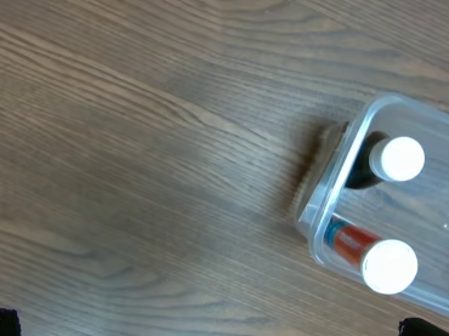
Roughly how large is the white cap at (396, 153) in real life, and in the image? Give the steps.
Real span ≈ 2.9 cm
Opposite edges: (396, 137), (396, 181)
Apparent span = 181 - 137 = 44 px
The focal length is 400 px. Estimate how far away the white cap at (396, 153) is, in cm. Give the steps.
Distance = focal length × real span / apparent span = 400 × 2.9 / 44 = 26.4 cm
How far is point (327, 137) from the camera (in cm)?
37.3
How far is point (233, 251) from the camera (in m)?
0.377
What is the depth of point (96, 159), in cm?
36.3
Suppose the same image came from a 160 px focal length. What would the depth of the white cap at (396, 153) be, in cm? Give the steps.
Distance = focal length × real span / apparent span = 160 × 2.9 / 44 = 10.5 cm
